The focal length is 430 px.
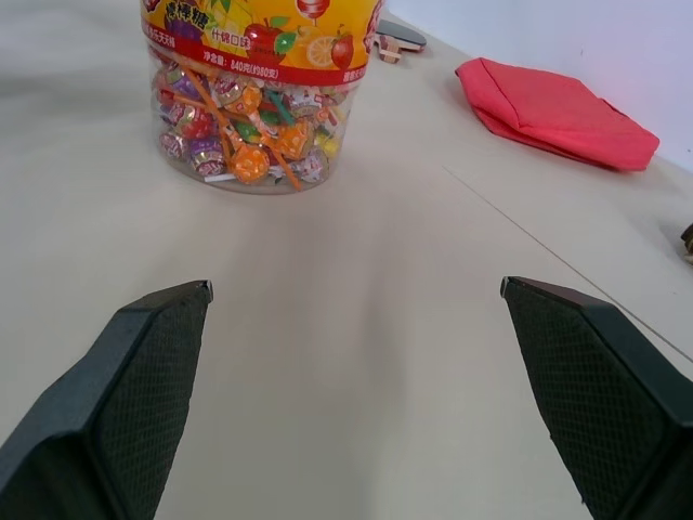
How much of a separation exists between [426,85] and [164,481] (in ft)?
1.82

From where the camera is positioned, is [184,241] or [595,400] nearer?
[595,400]

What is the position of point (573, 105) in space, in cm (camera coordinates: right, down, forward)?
(26.7, -17.6, 48.5)

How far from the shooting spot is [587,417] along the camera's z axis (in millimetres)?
70

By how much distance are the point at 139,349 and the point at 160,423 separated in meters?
0.01

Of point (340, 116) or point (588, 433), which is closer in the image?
point (588, 433)

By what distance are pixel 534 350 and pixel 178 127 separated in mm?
225

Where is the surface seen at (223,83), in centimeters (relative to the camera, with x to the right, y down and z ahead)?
(-6.2, -9.2, 22.4)

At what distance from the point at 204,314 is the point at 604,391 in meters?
0.08

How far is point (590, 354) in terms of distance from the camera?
6.9cm

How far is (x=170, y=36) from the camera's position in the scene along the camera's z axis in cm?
21.4

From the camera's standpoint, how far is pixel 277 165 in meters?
0.25

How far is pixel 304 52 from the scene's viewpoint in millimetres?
219

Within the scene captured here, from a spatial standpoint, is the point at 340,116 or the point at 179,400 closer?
the point at 179,400

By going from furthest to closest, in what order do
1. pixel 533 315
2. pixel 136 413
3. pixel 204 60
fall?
pixel 204 60
pixel 533 315
pixel 136 413

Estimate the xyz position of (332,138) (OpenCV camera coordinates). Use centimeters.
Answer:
(-0.5, -7.5, 26.6)

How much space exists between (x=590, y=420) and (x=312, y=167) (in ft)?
0.73

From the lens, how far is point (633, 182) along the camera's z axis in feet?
1.51

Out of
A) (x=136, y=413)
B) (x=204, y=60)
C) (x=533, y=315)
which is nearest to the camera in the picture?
(x=136, y=413)

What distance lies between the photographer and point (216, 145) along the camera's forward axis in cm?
24.6

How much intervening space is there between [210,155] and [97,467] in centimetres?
21.6

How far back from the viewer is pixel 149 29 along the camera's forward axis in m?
0.22

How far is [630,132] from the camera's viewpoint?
1.517 feet
